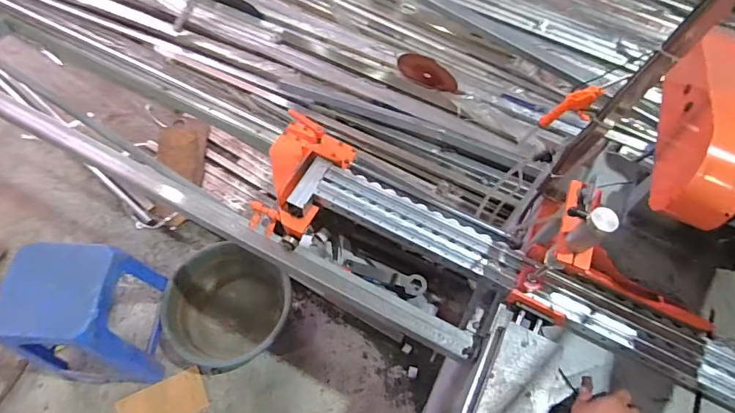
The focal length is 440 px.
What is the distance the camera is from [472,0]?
77.82 inches

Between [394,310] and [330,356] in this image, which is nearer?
[394,310]

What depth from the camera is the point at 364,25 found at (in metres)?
2.033

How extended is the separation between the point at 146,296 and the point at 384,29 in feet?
4.940

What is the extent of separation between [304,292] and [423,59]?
101.9 cm

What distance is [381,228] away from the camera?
0.887 m

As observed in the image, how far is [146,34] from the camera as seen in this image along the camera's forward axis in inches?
79.11

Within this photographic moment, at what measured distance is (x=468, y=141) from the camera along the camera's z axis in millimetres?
1718

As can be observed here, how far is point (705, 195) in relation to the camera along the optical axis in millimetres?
545

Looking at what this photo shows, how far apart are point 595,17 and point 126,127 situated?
88.35 inches

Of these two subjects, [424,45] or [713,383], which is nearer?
[713,383]

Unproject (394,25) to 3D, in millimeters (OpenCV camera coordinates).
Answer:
(124, -840, 2035)

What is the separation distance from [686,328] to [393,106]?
1.247m

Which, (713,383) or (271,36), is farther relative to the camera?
(271,36)

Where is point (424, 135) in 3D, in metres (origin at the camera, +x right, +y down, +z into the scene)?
(0.231, -0.287, 1.765)

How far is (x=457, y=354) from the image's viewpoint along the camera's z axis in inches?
34.18

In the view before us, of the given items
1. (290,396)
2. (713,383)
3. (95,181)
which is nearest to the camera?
(713,383)

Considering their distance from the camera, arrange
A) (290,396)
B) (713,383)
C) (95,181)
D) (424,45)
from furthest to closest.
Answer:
(424,45) → (95,181) → (290,396) → (713,383)

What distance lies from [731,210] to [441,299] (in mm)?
542

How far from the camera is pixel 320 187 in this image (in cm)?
91.6

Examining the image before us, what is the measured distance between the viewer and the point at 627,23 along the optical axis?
2.093m

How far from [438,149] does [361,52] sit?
0.560 m

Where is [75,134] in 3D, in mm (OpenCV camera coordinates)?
(-737, -182, 1108)
